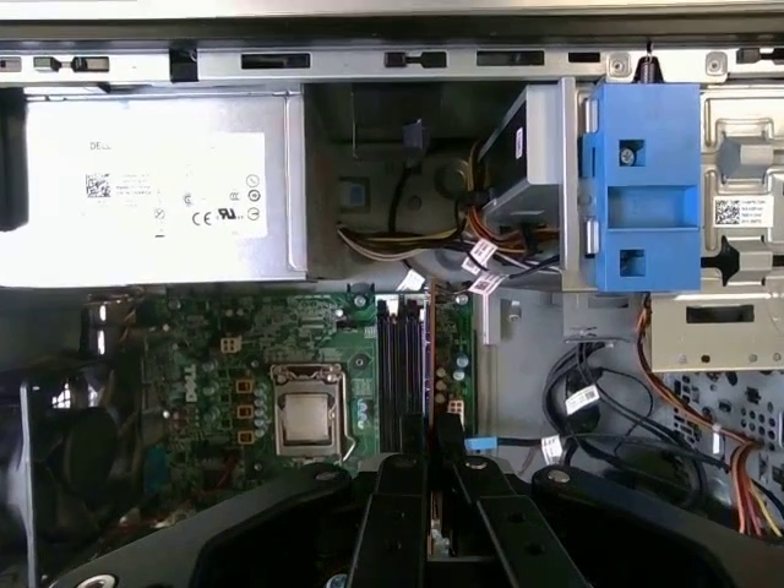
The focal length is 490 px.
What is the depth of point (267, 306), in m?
0.345
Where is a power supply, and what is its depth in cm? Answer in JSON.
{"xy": [147, 183], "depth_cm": 19.9}
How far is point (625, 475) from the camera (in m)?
0.346
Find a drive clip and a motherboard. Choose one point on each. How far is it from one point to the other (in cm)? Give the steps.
Drive clip: pixel (638, 183), depth ≈ 18.9 cm
Motherboard: pixel (207, 368), depth ≈ 33.8 cm
Difference across the image ≈ 24.5 cm
Depth difference = 33.8 − 18.9 = 14.9 cm
Distance = √(difference across the image² + depth difference²) = √(24.5² + 14.9²) = 28.7 cm
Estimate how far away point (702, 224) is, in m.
0.199
